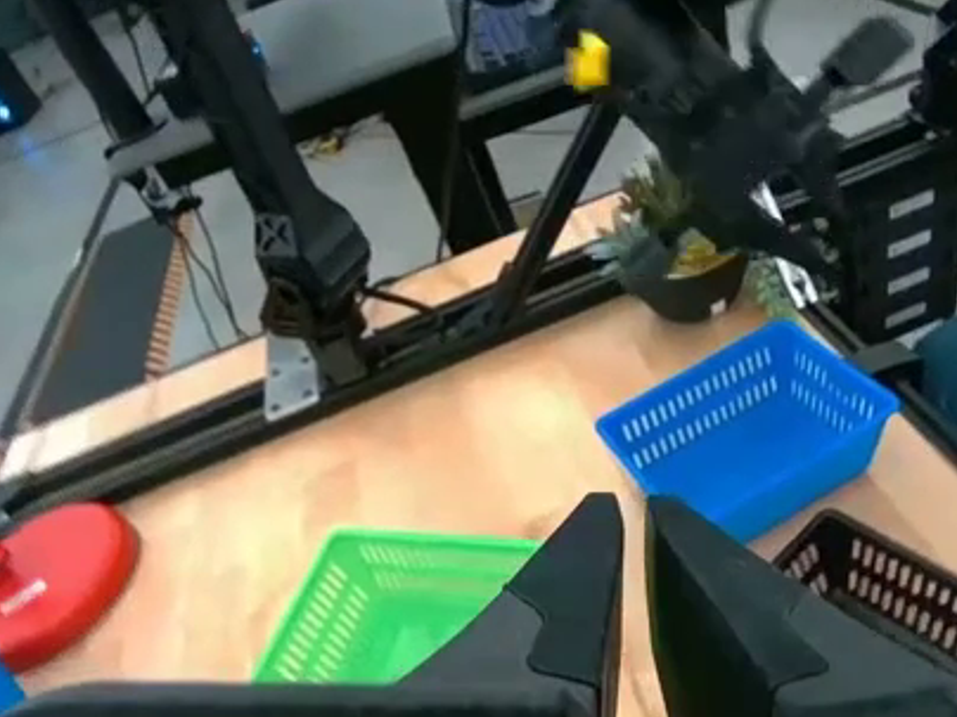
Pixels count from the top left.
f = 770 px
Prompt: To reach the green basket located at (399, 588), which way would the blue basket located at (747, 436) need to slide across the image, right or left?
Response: Left

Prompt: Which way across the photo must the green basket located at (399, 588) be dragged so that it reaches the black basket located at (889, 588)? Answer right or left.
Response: Right

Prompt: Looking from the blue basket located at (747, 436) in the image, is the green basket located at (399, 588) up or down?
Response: Down

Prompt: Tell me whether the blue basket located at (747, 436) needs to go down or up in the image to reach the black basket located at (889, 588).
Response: Down

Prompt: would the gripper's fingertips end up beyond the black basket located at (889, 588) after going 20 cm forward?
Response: No

